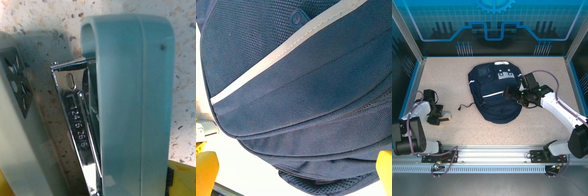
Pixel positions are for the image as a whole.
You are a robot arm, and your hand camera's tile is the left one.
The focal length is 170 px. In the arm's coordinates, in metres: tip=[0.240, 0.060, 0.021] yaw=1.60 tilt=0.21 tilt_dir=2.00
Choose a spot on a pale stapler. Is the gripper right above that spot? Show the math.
Pale stapler: pixel (135, 109)
Where the gripper would land: (93, 168)
Offset right in the picture ≈ 0.010 m
Offset up in the picture ≈ 0.045 m
Picture right, in the arm's axes = (cos(yaw), sin(yaw)) = (cos(1.60), sin(1.60)) = (-0.029, 1.000)
Picture up, in the arm's axes = (-sin(yaw), cos(yaw)) = (-1.000, -0.029)
Move = offset right · picture right + offset up · picture up = 0.010 · (-0.029, 1.000) + 0.045 · (-1.000, -0.029) = (-0.045, 0.009) m
Goal = tip + move = (0.240, 0.060) + (-0.045, 0.009) = (0.195, 0.069) m
Distance to move = √((-0.045)² + 0.009²) = 0.046 m
Lined up (within 0.02 m)? 0.046 ≥ 0.02, so no
